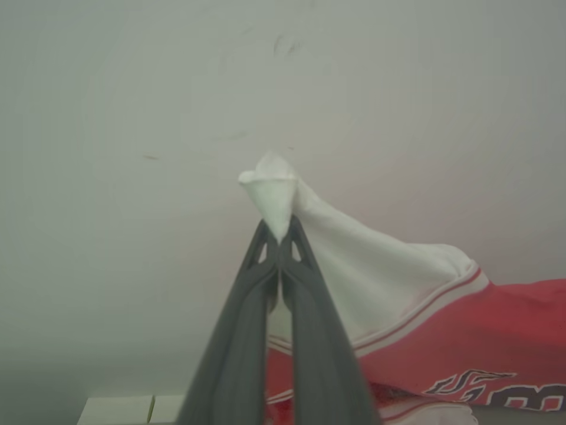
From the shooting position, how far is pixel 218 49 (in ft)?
0.729

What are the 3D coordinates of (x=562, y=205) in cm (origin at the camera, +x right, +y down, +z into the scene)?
(30.1, -0.8, 29.1)

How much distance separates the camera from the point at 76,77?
0.756ft

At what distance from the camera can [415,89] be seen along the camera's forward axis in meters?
0.238

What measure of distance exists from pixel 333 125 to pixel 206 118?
0.110m

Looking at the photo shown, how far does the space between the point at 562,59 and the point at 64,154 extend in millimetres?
448

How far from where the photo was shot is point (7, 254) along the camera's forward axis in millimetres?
306

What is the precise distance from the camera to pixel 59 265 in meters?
0.315

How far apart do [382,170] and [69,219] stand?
31.1cm

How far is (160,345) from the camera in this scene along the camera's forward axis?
37.2 cm

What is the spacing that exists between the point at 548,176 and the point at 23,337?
62.2cm

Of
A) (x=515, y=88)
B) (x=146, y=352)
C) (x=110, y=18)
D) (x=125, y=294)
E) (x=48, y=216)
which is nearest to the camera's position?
(x=110, y=18)

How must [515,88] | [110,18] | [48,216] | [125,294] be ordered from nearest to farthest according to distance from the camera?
[110,18] < [515,88] < [48,216] < [125,294]

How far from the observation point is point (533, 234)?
306 millimetres

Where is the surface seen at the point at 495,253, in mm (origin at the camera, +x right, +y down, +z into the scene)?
(240, 46, 315)

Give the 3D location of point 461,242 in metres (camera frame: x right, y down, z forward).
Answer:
(0.196, 0.032, 0.308)

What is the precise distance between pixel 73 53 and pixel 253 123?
0.491 ft

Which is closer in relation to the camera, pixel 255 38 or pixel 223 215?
pixel 255 38

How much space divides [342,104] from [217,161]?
0.400ft

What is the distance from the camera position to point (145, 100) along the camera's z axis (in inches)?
9.44

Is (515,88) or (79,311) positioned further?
(79,311)

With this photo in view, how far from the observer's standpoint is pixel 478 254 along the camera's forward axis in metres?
0.316
